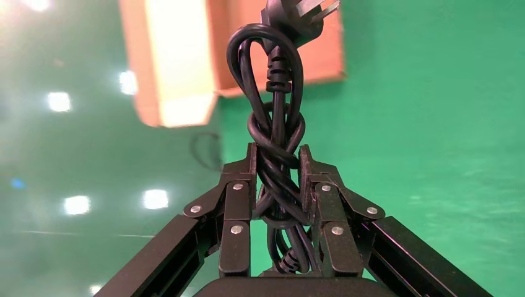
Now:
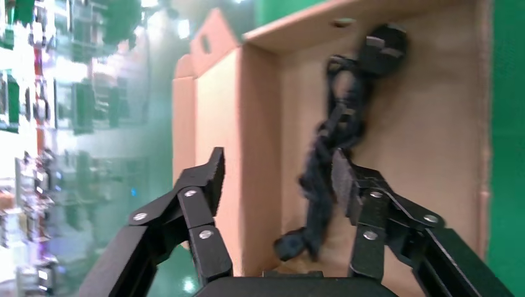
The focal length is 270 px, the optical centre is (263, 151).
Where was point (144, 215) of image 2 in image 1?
on the gripper
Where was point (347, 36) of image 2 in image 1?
out of view
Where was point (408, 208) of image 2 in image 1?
on the gripper
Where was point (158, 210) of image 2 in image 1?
on the gripper
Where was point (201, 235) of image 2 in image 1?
on the gripper
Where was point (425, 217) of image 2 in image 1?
on the gripper
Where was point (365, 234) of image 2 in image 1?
on the gripper
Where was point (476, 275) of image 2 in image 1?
on the gripper
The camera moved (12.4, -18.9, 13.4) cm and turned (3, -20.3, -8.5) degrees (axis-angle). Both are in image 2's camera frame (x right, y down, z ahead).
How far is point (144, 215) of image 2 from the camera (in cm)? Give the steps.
Match in image 1: it moves with the camera, so can't triangulate
Depth by eye ≈ 10.5 cm
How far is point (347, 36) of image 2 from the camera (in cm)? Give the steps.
Match in image 1: out of view, so can't triangulate
Depth by eye ≈ 22.3 cm
